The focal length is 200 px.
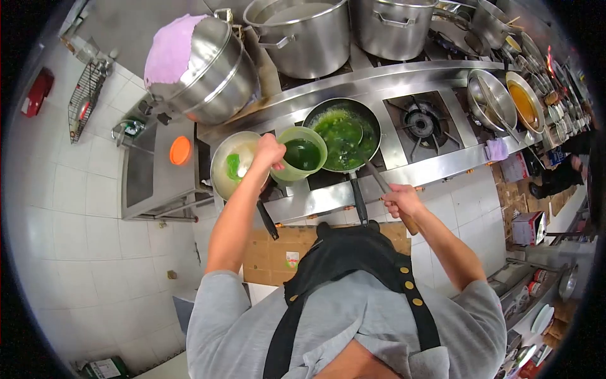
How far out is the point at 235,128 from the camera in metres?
0.91

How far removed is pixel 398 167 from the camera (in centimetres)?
67.9

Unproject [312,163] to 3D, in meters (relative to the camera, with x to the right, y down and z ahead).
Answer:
(0.026, -0.071, 0.650)

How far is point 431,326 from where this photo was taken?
0.15m

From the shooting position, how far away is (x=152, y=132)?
3.059ft

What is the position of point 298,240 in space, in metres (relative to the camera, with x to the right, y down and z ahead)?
(-0.046, 0.437, 1.475)

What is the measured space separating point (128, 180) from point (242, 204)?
1196 millimetres

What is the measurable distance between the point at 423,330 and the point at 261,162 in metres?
0.41

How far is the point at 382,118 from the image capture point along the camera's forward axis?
0.72 metres

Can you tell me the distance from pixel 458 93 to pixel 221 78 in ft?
3.41

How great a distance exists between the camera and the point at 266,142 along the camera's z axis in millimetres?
434

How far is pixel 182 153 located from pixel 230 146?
279mm

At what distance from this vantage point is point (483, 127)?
0.59 meters

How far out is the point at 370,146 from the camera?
67.0 centimetres

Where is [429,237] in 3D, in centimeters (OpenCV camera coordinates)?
(27.8, 11.7, 35.9)

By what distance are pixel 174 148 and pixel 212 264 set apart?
0.78 m

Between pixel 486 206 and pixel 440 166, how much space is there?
3.814 ft

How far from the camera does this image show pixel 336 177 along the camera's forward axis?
0.72 m
